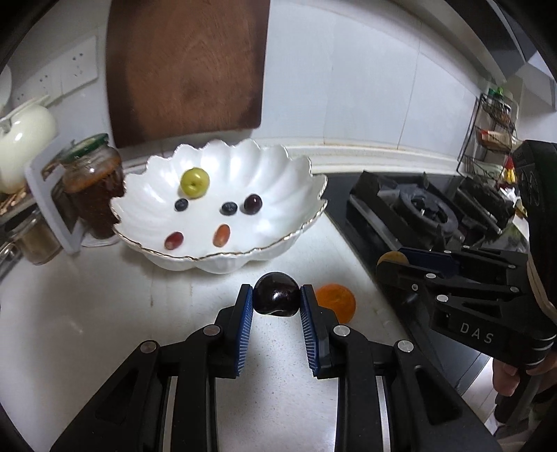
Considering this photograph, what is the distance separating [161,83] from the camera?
23.5cm

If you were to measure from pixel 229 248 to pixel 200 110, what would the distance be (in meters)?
0.234

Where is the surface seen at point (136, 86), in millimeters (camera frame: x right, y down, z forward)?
(-219, -237, 221)

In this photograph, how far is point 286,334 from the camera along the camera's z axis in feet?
0.620

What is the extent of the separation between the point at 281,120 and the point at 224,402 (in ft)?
1.455

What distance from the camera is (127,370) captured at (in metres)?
0.047

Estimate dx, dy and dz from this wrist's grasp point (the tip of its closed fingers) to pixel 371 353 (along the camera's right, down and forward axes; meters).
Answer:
(0.035, 0.007, -0.068)

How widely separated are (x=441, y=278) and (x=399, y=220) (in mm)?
164

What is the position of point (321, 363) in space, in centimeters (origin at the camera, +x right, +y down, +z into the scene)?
(1.6, 4.3, 6.3)

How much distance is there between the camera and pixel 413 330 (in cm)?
18.4

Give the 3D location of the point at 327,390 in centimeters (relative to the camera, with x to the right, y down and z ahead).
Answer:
(4.6, 13.5, 14.9)

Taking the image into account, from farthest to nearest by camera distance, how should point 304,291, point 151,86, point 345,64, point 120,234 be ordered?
point 345,64 > point 151,86 > point 120,234 > point 304,291

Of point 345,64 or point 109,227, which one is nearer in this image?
point 109,227

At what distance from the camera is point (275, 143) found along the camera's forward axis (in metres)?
0.410

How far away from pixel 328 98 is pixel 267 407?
49.6 cm

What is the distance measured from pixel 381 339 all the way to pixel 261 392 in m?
0.130

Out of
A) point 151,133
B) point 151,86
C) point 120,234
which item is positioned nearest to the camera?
point 120,234

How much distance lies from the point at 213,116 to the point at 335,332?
353 mm

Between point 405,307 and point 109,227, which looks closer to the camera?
point 405,307

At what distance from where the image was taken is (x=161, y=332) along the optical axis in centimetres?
17.6

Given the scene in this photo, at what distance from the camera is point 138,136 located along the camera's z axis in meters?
0.280

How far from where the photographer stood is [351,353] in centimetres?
6.1

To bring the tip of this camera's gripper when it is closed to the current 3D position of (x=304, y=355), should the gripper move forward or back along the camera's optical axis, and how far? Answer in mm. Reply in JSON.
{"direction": "forward", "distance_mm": 44}

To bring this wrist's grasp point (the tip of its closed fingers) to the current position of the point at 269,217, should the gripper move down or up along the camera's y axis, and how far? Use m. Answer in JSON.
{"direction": "up", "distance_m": 0.061}

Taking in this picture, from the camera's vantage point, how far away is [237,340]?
0.072m

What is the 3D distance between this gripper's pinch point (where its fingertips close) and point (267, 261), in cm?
12.4

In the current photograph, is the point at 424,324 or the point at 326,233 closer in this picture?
the point at 424,324
